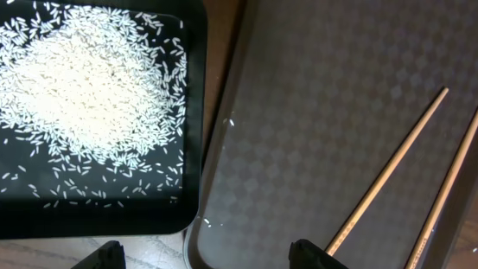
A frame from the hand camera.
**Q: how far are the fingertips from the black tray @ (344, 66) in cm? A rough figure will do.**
My estimate: 25 cm.

